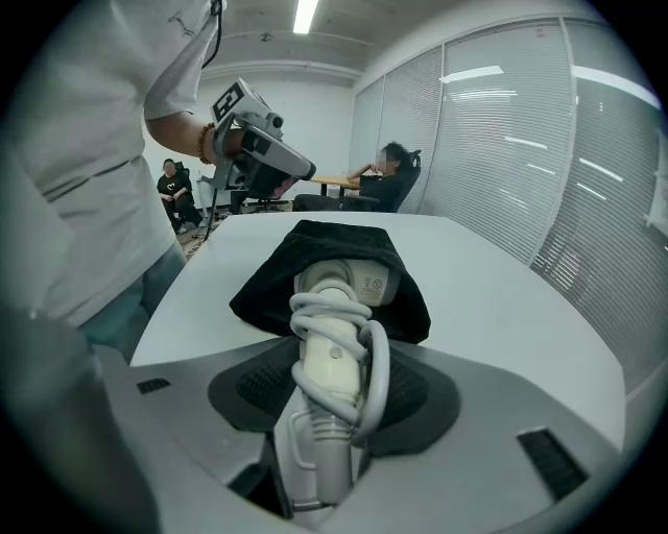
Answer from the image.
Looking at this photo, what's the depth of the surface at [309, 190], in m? 3.00
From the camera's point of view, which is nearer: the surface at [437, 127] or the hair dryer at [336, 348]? hair dryer at [336, 348]
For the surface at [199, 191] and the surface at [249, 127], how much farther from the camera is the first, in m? 2.18
